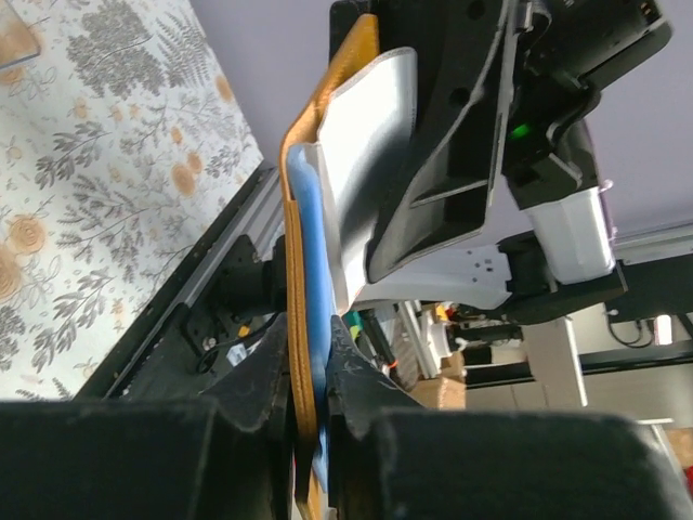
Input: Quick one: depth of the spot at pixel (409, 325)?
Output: 56.6 inches
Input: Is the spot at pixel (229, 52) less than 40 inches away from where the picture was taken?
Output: yes
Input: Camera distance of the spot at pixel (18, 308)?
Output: 12.3 inches
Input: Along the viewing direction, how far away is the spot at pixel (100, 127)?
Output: 16.9 inches
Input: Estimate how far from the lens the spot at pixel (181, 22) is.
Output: 24.1 inches
